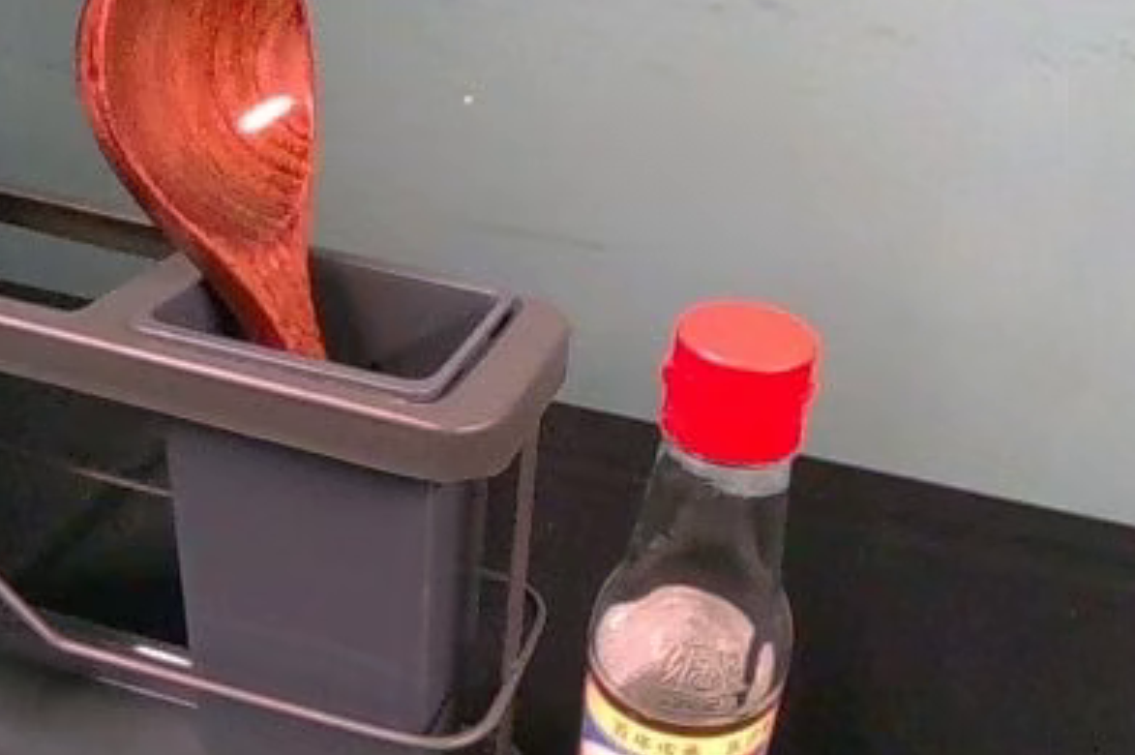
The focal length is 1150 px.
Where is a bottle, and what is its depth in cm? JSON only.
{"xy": [692, 622], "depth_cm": 24.4}
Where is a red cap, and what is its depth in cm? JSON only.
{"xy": [741, 361], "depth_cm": 21.7}
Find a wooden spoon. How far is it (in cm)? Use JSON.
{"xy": [193, 45], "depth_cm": 22.9}
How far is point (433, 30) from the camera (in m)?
0.765
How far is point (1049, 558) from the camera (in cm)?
46.3
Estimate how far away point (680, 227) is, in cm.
79.6
